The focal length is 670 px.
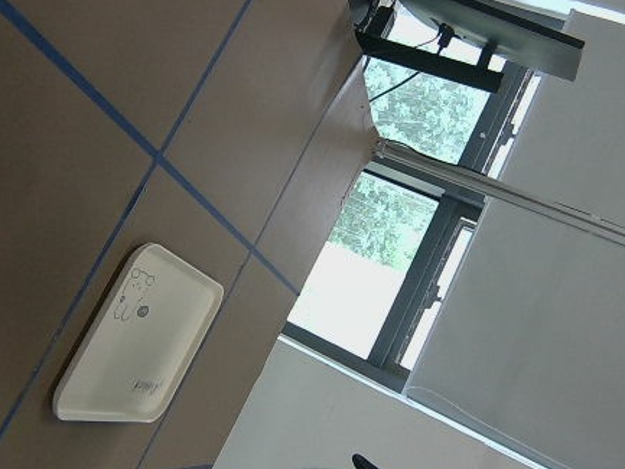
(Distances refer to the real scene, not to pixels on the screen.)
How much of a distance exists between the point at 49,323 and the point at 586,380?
2.033 meters

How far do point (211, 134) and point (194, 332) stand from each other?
0.339 m

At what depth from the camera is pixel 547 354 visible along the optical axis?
7.644 ft

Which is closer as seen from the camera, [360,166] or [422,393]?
[360,166]

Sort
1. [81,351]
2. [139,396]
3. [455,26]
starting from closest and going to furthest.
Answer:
[81,351]
[139,396]
[455,26]

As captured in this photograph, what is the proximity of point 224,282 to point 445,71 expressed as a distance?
1.913 feet

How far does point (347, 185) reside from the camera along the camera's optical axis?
1.446 m

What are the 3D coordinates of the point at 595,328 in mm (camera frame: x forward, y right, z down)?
(2309, 943, 312)

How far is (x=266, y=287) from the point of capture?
1.236 metres

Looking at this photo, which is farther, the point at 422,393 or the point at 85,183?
the point at 422,393

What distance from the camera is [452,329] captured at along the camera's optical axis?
2.422 meters

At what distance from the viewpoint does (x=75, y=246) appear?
653 mm

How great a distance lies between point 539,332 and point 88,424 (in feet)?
6.055

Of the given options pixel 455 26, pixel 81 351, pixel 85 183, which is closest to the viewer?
pixel 85 183

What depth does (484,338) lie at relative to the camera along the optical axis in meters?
2.389

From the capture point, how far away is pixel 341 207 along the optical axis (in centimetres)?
146.7

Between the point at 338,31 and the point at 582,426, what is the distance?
176.0cm

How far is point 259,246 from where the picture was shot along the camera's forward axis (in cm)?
111.3

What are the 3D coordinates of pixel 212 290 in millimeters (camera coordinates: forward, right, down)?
(1007, -150, 85)

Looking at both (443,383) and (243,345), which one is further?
(443,383)

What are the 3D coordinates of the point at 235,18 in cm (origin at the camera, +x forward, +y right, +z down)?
(75.0, -8.7, -24.7)

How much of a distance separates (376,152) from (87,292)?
922mm

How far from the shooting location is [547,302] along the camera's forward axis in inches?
92.89
